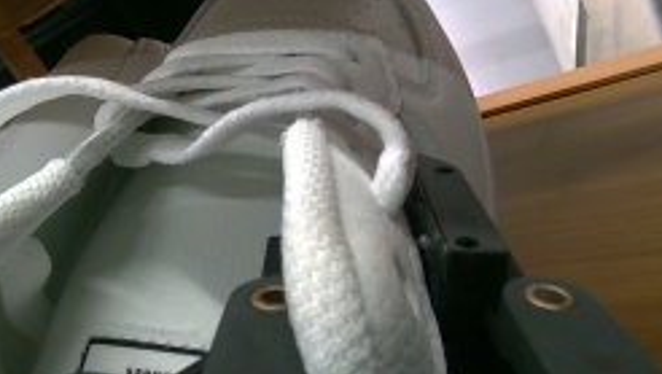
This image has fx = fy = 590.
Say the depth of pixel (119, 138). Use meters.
0.143

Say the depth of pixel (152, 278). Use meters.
0.135

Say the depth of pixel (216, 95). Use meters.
0.145

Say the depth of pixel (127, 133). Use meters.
0.146

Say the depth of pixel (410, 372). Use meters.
0.068

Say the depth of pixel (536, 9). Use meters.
1.733

